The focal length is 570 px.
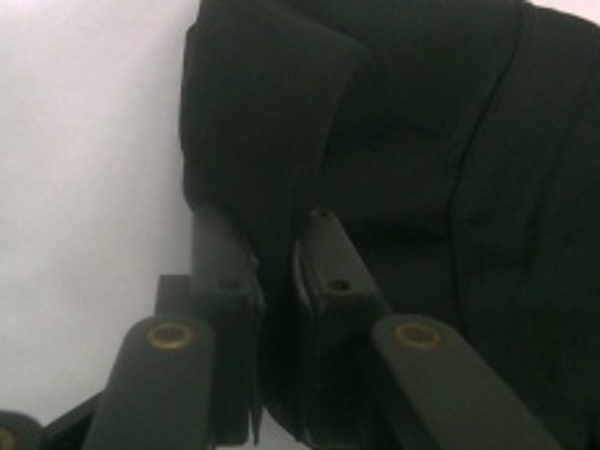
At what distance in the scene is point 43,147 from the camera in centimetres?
15.4

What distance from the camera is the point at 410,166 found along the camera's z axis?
0.663 ft

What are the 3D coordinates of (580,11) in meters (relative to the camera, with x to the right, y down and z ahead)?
(0.113, -0.088, 0.254)

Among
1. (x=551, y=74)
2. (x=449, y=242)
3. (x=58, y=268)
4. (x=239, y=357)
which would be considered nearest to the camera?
(x=239, y=357)

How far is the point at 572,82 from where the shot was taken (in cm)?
23.9

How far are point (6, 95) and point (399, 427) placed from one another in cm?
14.2

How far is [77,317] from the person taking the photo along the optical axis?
0.489ft

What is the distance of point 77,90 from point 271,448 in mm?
120

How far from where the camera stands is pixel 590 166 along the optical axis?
23.6 centimetres

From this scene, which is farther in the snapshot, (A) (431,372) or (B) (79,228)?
(B) (79,228)

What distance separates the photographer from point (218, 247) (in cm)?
9.7

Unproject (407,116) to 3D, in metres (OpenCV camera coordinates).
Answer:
(0.036, -0.038, 0.205)

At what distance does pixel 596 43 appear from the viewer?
0.809 ft

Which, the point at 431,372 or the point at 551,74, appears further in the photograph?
the point at 551,74

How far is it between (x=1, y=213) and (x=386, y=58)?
13.7cm

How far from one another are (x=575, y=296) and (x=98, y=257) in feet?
0.551

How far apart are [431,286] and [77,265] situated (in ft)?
0.374

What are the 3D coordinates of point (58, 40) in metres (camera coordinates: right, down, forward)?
(-0.073, -0.057, 0.163)

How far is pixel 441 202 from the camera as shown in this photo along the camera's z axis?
20.4 cm

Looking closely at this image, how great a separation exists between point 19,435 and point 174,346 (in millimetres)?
21

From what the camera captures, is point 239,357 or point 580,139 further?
point 580,139

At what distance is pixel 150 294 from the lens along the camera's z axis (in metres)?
0.159

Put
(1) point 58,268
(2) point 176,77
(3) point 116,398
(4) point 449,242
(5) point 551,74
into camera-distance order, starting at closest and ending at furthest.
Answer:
(3) point 116,398, (1) point 58,268, (2) point 176,77, (4) point 449,242, (5) point 551,74
